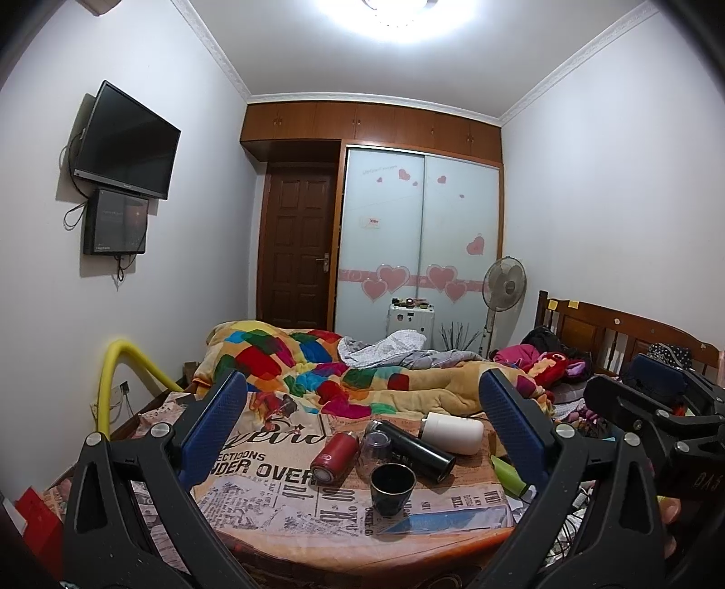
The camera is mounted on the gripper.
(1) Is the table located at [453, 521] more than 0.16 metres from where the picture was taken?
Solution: Yes
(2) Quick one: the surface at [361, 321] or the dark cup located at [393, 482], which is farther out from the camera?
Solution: The surface at [361, 321]
